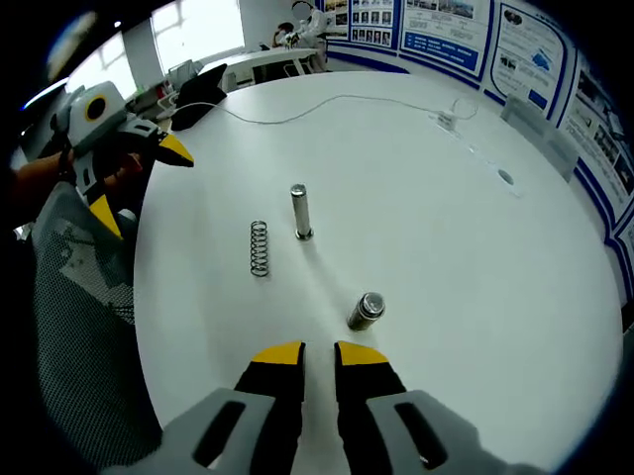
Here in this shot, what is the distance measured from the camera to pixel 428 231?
0.197 m

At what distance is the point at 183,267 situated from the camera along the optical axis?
17.9cm

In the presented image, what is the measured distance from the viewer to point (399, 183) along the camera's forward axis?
23.4 cm

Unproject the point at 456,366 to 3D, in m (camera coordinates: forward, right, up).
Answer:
(0.125, 0.113, -0.102)

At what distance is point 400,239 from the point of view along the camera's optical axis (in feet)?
0.630

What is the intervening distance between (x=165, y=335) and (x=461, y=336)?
0.265 m

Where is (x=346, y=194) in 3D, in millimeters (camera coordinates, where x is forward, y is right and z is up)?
(224, 28, 55)

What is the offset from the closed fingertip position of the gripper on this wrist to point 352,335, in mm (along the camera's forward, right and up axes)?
(21, 20, -8)

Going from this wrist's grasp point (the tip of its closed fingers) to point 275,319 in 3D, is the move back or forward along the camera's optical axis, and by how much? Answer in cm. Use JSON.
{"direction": "forward", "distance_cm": 3.0}

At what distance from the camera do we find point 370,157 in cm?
26.2

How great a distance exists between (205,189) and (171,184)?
0.266ft

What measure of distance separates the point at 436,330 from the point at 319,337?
0.318ft

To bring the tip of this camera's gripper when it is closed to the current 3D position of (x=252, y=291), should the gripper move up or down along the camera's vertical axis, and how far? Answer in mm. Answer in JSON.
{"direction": "up", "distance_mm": 22}

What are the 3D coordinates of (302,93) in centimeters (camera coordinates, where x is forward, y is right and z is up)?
(42.6, -4.5, 37.9)

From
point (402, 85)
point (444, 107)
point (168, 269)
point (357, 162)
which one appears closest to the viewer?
point (168, 269)

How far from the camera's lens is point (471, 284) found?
16.3cm

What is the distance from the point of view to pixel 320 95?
41.2cm

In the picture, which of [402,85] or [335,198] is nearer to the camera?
[335,198]

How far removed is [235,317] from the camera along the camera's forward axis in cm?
15.5

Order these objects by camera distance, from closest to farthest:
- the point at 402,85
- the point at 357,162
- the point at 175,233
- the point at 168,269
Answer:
the point at 168,269 → the point at 175,233 → the point at 357,162 → the point at 402,85

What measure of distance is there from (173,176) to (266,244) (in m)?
0.226

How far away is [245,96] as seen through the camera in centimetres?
45.2

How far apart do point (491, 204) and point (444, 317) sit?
196 millimetres

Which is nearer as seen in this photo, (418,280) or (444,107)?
(418,280)

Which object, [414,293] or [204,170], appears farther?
[204,170]

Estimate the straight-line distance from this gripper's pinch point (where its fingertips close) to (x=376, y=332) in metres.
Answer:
0.046

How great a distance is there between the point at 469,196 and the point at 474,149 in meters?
0.172
